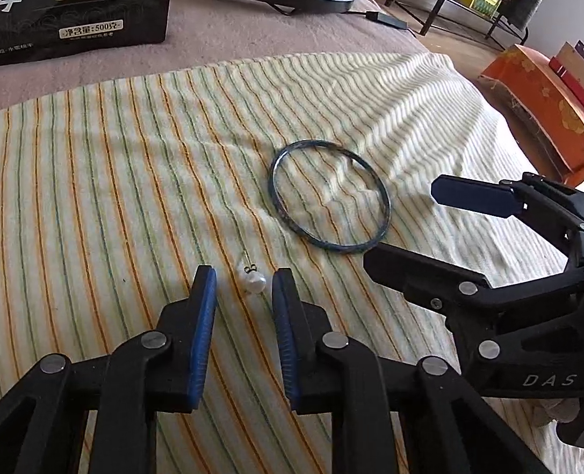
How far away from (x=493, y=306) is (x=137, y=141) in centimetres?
16.9

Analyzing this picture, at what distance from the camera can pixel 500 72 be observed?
1192 mm

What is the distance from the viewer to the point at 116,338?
106mm

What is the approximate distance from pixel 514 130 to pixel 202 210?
152.7 centimetres

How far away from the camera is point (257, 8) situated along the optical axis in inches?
10.70

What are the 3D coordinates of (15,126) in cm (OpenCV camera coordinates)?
(-14.5, -5.5, 12.4)

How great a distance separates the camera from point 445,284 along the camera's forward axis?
117 millimetres

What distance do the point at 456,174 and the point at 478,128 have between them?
96 millimetres

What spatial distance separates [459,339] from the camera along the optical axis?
0.320 ft

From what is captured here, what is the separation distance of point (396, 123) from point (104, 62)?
212mm

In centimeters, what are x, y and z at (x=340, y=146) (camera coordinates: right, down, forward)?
(3.0, -5.3, 19.0)

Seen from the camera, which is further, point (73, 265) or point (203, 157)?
point (203, 157)

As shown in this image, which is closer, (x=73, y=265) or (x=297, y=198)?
(x=73, y=265)

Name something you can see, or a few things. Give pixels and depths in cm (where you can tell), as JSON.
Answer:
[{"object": "small white pearl charm", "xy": [256, 282], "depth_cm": 13.1}, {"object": "dark blue bangle", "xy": [315, 144]}, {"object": "orange box", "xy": [547, 106]}, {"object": "striped cloth", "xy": [52, 204], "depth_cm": 11.8}]

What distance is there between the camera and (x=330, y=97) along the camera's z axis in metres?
0.22

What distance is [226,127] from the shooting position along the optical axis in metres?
0.17

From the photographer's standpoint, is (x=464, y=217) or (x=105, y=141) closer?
(x=105, y=141)

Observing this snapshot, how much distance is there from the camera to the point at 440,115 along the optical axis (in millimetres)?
262
